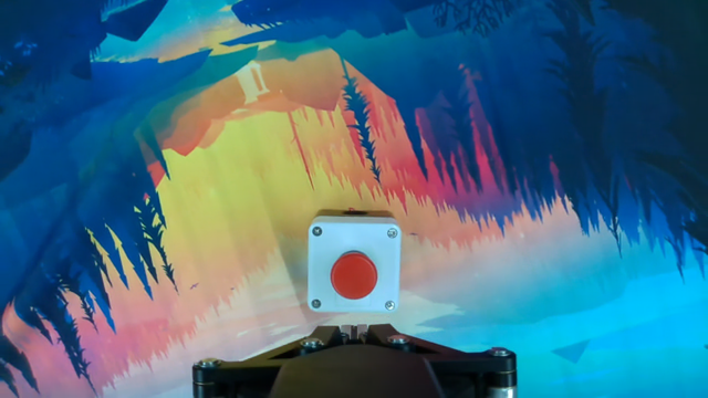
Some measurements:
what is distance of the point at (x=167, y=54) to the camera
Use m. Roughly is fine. The camera is 0.43 m from the point at (x=167, y=54).
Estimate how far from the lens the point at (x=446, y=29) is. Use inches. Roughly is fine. Approximately 17 in.
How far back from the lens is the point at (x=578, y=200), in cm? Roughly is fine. Somewhere near 45 cm.
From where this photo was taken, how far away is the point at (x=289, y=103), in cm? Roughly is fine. The depth is 43 cm.
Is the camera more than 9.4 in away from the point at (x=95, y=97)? Yes
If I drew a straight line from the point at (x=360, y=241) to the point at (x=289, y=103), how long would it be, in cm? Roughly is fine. Roughly 14 cm in a straight line.
